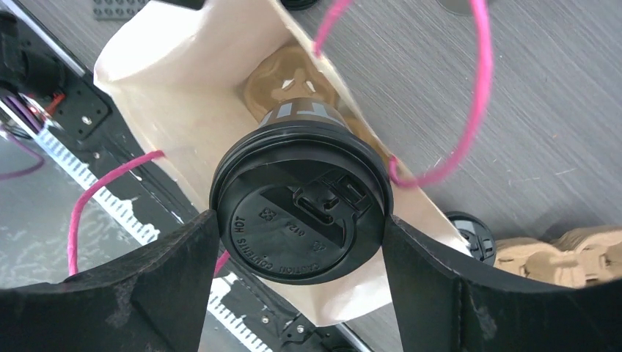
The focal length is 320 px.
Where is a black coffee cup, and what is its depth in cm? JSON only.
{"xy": [301, 196], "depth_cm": 13.5}
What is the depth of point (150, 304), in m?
0.08
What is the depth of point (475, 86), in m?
0.45
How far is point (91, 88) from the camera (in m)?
0.46
